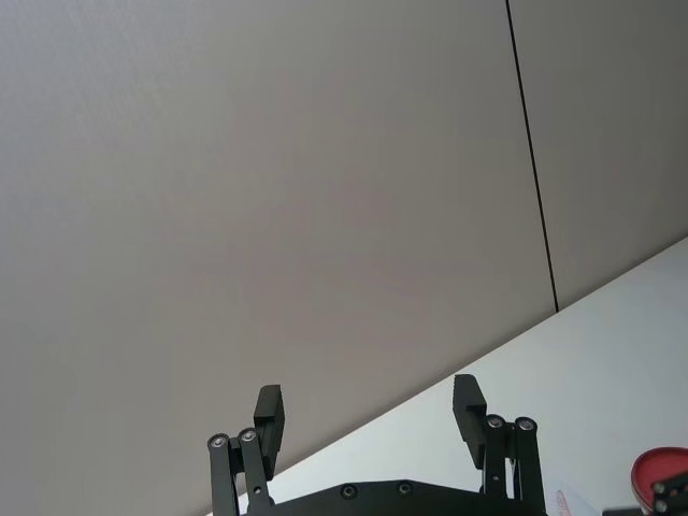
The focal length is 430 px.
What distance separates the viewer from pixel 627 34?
52.3cm

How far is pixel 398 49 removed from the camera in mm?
407

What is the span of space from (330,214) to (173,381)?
0.204 m

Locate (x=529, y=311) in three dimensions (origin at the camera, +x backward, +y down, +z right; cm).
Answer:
(-53.1, 7.5, 23.1)

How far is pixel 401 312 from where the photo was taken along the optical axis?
17.83 inches

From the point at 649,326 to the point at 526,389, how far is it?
0.550 feet

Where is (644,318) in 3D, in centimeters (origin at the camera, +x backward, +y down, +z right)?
(-47.8, 7.7, 34.1)

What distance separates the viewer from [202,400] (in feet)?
1.242

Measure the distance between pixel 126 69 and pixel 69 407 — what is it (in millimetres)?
270

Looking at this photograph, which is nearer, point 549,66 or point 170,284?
point 170,284

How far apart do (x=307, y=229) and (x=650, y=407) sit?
33.7cm

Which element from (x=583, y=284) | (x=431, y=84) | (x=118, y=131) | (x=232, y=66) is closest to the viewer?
(x=118, y=131)

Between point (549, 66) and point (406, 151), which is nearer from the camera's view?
point (406, 151)

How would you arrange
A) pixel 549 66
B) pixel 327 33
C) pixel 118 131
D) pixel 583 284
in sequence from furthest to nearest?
pixel 583 284
pixel 549 66
pixel 327 33
pixel 118 131

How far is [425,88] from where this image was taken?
1.393 feet

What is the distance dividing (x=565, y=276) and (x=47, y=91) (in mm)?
577

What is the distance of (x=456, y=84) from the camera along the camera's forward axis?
43.9 centimetres

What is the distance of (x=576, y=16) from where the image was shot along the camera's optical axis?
487mm

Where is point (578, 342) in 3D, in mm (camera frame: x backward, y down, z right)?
(-475, 103, 263)

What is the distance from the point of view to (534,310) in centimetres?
53.5

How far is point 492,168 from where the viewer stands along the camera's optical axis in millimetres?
474

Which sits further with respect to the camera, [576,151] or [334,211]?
[576,151]

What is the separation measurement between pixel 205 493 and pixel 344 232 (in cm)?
27.6
